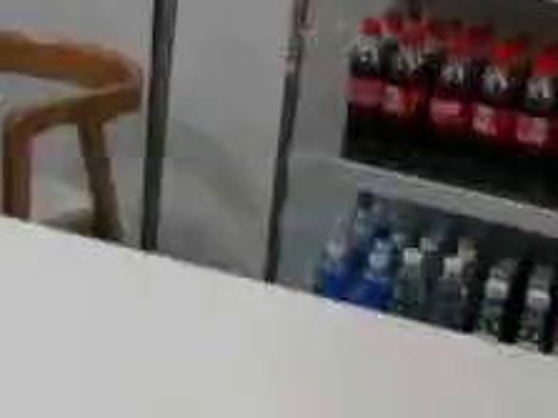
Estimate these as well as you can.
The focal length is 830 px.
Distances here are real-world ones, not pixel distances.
**Question:** Please determine how far apart pixel (228, 359) and pixel (364, 126) are.
**Answer:** roughly 93 centimetres

**Question:** Distance of pixel (228, 359) from the lens?
**Answer:** roughly 57 centimetres

**Question:** quick check: pixel (168, 48) or pixel (359, 226) closer to cam?
**Answer:** pixel (359, 226)

**Question:** For this image, determine the depth of pixel (414, 296).
**Answer:** roughly 142 centimetres

**Question:** Give me the range from the camera to pixel (364, 126).
**Answer:** roughly 145 centimetres

**Question:** Compute the depth of pixel (123, 73) in camera coordinates.
**Answer:** roughly 193 centimetres

**Question:** Kindly provide the distance between pixel (534, 3) and pixel (359, 226).
**Answer:** roughly 54 centimetres

